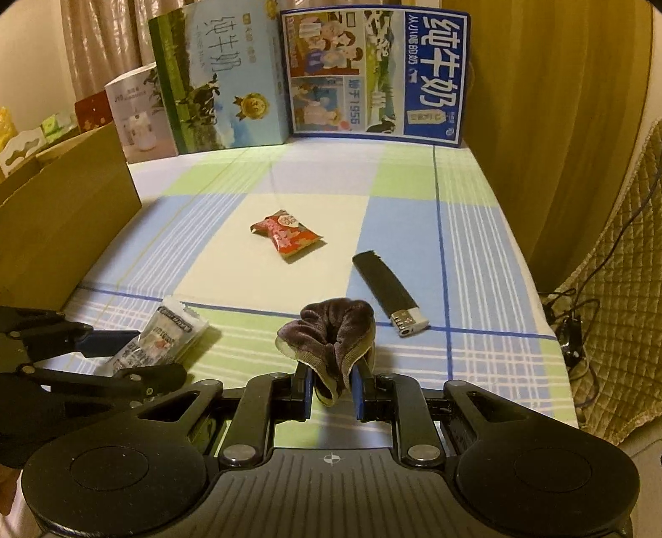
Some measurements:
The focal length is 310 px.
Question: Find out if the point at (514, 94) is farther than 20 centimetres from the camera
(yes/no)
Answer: yes

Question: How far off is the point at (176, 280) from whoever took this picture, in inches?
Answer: 10.3 inches

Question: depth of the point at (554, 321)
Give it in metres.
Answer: 0.506 metres

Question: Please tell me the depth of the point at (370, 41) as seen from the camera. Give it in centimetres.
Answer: 37.1 centimetres

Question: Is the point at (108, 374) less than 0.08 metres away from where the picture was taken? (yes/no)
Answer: no

